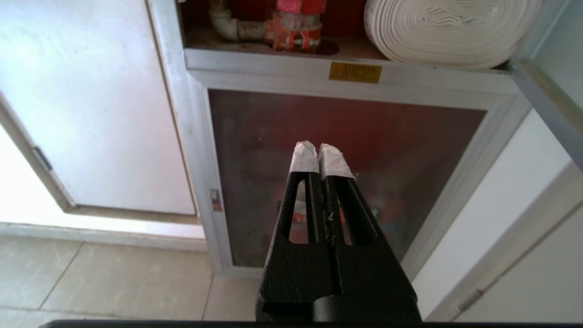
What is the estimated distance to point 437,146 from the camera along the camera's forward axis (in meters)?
0.65

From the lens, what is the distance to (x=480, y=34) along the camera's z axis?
0.52m

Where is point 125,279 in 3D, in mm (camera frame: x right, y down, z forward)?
(-684, 473, 1192)

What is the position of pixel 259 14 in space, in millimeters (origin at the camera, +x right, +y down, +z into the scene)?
(-71, -317, 626)

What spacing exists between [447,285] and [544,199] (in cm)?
40.2

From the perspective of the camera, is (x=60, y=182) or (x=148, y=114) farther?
(x=60, y=182)

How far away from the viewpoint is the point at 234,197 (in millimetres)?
794

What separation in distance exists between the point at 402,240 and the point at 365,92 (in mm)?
525

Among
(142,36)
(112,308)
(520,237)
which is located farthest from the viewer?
(112,308)

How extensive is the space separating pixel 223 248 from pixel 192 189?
0.28 metres

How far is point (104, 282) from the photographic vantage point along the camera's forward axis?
46.28 inches

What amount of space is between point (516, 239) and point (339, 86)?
0.48 m

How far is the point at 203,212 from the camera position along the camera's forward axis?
0.83m

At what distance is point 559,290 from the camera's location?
1.677 ft

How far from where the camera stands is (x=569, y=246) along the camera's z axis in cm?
49.8

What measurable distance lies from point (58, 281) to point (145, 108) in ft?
2.81

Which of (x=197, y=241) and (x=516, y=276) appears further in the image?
(x=197, y=241)

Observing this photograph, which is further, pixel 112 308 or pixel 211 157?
pixel 112 308

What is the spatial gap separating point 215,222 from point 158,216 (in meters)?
0.47

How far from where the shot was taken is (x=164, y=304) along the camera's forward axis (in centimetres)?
113.4

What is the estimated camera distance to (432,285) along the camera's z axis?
902mm

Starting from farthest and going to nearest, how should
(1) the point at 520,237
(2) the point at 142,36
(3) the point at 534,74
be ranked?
(2) the point at 142,36
(1) the point at 520,237
(3) the point at 534,74

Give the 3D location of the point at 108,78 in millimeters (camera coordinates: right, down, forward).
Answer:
(-515, -238, 820)
